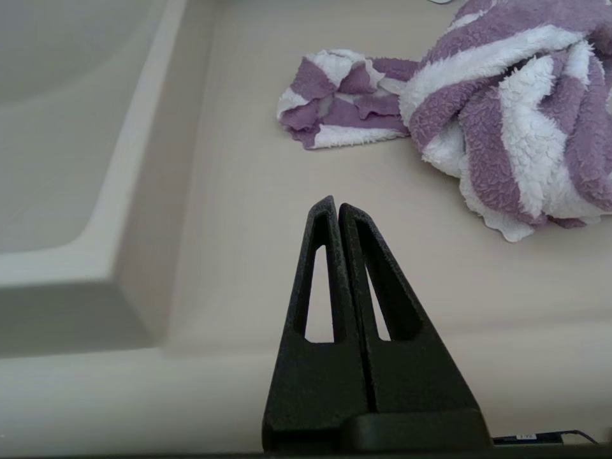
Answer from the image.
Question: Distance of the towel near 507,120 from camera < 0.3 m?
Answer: yes

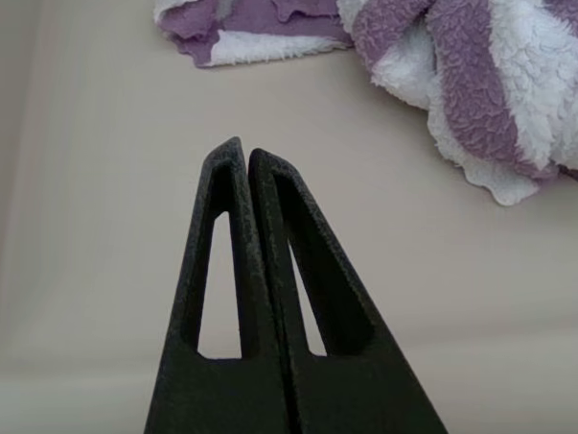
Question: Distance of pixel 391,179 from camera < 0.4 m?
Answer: yes

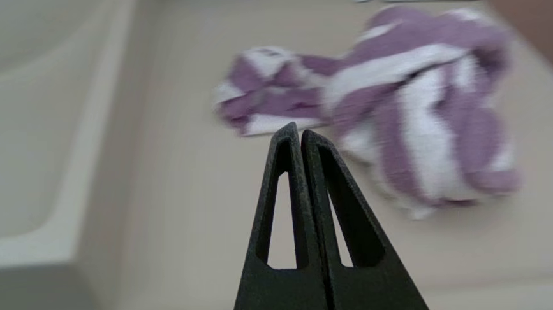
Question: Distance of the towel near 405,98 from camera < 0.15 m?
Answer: no

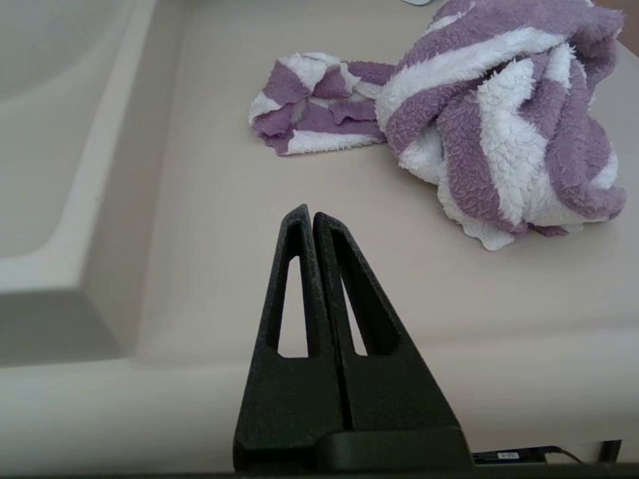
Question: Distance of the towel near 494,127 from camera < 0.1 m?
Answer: no

